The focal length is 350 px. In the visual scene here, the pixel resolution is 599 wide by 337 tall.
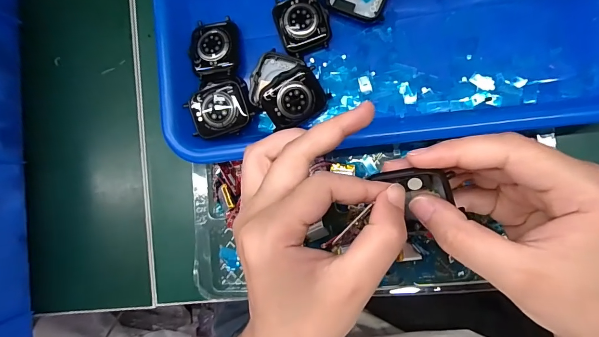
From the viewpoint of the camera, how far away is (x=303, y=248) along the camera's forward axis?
16.3 cm

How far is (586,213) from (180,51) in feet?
0.842

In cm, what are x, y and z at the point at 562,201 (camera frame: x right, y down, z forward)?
(11.0, 1.4, 14.9)

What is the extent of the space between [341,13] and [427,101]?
0.090 meters

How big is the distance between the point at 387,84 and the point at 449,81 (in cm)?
4.4

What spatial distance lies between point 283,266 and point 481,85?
0.194 metres

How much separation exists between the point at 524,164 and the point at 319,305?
108 millimetres

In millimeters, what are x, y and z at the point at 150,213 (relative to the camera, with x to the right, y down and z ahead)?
(-121, 37, 289)

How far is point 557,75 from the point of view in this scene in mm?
247

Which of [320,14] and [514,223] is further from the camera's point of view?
[320,14]

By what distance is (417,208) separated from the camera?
0.177 meters

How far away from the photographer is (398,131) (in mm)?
255

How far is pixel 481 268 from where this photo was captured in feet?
0.521

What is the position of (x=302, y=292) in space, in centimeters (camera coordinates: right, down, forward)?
(0.1, 5.6, 16.0)

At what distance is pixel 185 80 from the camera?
25.9 cm

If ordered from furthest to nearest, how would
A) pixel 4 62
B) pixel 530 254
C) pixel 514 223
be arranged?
pixel 4 62
pixel 514 223
pixel 530 254

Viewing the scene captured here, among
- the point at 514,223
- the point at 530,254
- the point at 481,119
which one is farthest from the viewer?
the point at 481,119

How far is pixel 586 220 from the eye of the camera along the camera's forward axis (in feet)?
0.478

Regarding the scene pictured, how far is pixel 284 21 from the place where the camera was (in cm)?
25.6

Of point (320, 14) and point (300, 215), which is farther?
point (320, 14)

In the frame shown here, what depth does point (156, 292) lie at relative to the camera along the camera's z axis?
0.941 ft

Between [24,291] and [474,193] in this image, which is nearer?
[474,193]

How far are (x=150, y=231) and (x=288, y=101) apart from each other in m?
0.157
